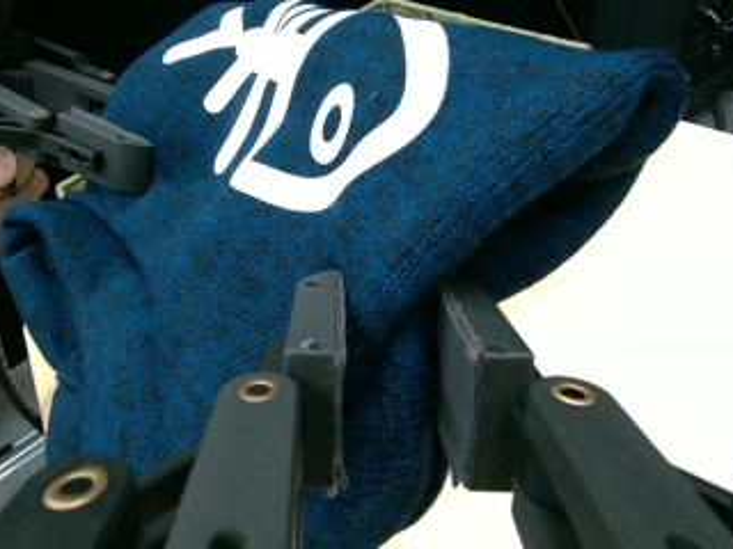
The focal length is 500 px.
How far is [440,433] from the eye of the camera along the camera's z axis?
0.091 metres

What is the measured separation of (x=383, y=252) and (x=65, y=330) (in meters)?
0.150

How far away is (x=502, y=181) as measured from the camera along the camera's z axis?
8.2cm

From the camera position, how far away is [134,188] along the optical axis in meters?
0.191

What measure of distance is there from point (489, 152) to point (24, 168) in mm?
232

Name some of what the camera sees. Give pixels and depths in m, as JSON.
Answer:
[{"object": "sweater", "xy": [230, 264], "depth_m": 0.131}]

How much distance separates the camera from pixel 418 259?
8.7 cm

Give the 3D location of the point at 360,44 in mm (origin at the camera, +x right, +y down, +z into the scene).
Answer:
(-2, -58, 125)

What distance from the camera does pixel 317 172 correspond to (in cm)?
11.8

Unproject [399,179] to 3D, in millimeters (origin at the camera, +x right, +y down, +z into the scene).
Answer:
(6, -18, 94)

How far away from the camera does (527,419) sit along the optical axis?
6.9cm

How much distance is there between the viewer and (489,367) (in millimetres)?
72

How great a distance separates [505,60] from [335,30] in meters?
0.068

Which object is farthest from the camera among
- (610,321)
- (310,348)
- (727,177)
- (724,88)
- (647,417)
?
(724,88)

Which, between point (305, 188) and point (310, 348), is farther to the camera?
point (305, 188)

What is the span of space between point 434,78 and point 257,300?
0.063 m

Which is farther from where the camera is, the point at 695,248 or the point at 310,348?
the point at 695,248

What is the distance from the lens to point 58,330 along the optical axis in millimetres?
181
